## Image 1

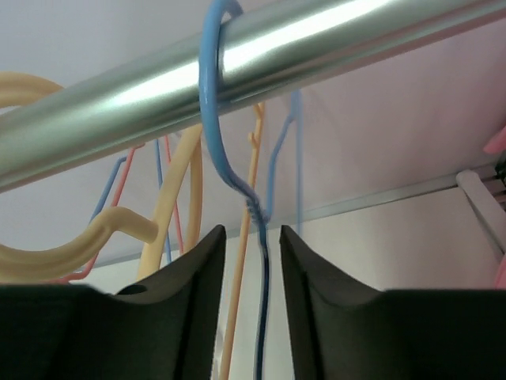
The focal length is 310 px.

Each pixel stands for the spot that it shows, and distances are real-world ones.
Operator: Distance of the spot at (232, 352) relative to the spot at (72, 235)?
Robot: Roughly 14.8 in.
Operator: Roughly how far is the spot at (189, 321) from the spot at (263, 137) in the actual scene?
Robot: Straight line: 14.1 in.
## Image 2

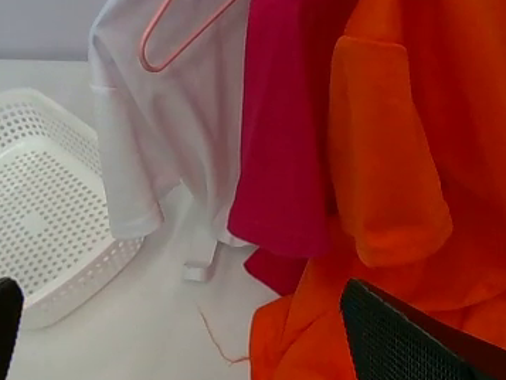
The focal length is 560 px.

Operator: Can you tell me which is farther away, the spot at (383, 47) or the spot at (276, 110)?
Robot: The spot at (276, 110), it's more distant.
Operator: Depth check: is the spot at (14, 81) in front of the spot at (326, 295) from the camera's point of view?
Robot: No.
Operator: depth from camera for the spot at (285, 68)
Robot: It's about 13.3 in away.
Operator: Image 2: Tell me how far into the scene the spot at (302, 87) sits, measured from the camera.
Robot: Roughly 13.5 in.
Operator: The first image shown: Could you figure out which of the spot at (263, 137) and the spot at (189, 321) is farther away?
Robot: It's the spot at (263, 137).
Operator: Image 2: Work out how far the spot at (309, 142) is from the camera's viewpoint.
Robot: That's 14.5 in.
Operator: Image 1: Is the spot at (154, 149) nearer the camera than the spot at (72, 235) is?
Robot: Yes.
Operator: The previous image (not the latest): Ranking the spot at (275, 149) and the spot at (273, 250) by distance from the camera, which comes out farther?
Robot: That's the spot at (273, 250).
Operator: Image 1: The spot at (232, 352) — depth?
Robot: Roughly 20.9 in.
